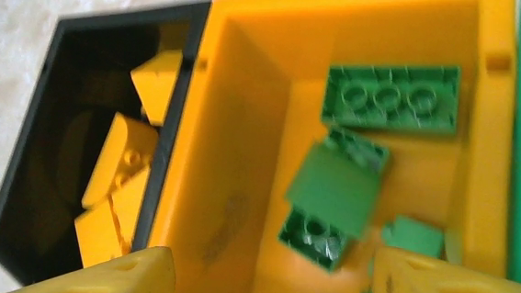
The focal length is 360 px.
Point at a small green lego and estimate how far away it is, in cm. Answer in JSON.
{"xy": [406, 97], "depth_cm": 17.3}
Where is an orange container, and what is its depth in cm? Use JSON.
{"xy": [245, 290], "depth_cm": 19.3}
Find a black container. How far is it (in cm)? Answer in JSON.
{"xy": [84, 85], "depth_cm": 23.7}
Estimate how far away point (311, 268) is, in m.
0.19
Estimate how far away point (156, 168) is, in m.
0.16
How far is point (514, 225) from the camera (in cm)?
9.6
